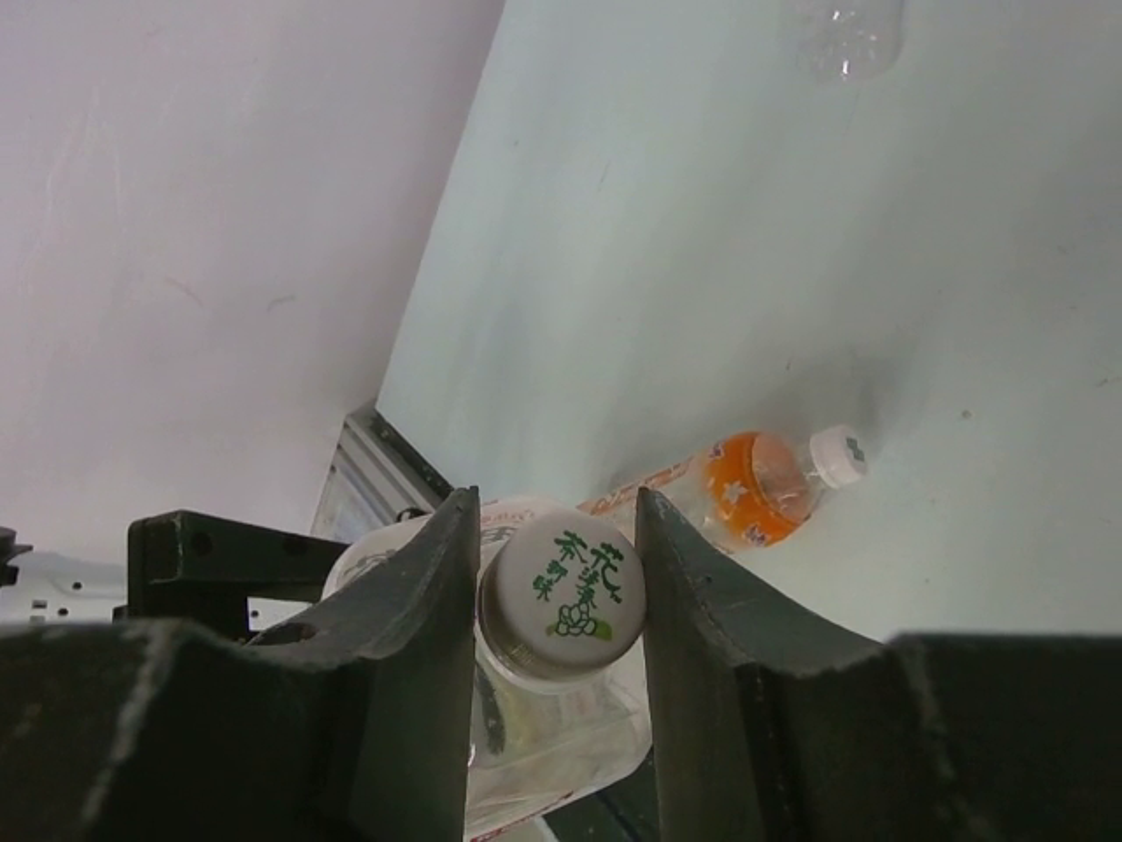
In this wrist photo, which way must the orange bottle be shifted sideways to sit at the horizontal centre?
left
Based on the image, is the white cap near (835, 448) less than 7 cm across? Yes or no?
yes
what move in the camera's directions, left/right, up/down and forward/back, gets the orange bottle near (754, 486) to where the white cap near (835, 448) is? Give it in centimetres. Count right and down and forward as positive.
[4, -2, -2]
